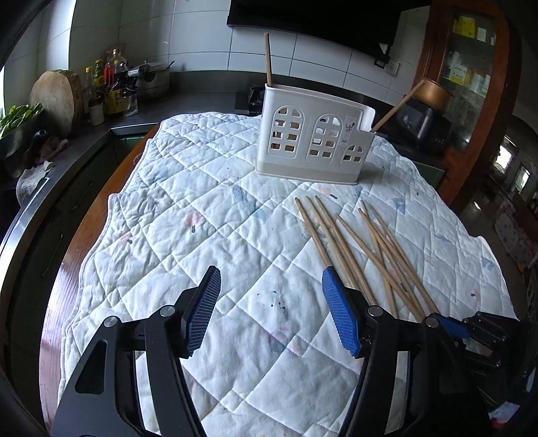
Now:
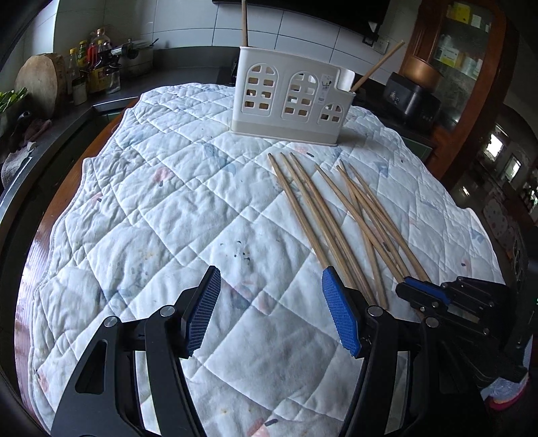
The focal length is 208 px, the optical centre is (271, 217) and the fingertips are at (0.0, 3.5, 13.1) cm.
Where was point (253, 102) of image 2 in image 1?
[279, 143]
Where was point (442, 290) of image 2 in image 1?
[462, 325]
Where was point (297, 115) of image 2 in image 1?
[321, 157]
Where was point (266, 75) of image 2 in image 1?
[292, 118]
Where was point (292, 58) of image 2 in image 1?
[317, 101]
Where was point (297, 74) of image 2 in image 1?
[322, 117]
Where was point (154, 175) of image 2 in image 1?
[185, 219]
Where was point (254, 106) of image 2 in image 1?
[280, 148]
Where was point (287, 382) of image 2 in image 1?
[316, 411]
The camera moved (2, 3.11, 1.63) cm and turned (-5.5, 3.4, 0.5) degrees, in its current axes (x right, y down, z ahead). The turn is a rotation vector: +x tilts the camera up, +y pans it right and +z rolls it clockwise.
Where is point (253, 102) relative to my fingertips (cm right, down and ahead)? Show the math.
In image 1: (279, 143)
Lens distortion: too large to triangulate
Depth by eye ≈ 27.0 cm
Right of the camera ≈ -2.7 cm
Down from the camera ≈ -16.9 cm
Offset = (right, down, depth) - fingertips = (-2.7, -16.9, 27.0) - (0.0, 3.5, 13.1) = (-2.7, -20.4, 13.9) cm
Between the fingers? no
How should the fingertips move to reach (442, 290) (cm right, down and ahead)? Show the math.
In image 1: (462, 325)
Lens distortion: too large to triangulate
Depth by eye ≈ 14.0 cm
Right of the camera ≈ 16.5 cm
Down from the camera ≈ 7.0 cm
Offset = (right, down, depth) - fingertips = (16.5, 7.0, 14.0) - (0.0, 3.5, 13.1) = (16.5, 3.5, 0.9) cm
Between the fingers? no
